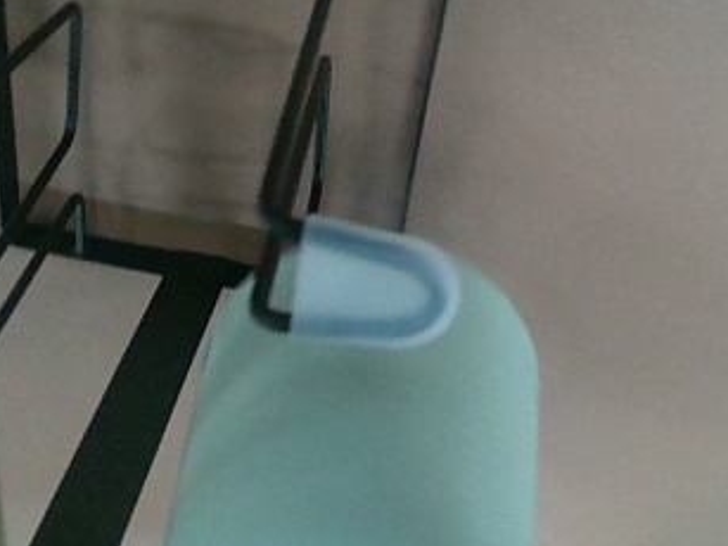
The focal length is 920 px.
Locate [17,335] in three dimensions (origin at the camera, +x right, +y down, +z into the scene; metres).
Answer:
(-0.128, 0.023, 0.347)

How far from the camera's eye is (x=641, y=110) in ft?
0.89

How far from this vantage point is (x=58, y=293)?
0.33 metres

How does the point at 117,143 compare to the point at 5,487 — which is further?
the point at 5,487

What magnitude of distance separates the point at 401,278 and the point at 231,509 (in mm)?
43

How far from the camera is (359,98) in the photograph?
0.914 feet

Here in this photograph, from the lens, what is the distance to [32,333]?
1.136 ft

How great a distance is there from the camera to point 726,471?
352 millimetres

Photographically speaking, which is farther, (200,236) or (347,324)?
(200,236)

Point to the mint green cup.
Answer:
(345,544)

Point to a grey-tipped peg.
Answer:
[359, 288]

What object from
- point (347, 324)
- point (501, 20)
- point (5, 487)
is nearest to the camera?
point (347, 324)

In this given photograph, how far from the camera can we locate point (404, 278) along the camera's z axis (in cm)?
14.0

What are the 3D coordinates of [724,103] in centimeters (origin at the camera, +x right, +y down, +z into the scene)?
(10.7, -5.0, 26.7)

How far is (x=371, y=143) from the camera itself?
287 mm

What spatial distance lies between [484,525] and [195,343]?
0.16 meters

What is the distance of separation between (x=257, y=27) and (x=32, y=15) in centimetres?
6.7

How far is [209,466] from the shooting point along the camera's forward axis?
0.15 m
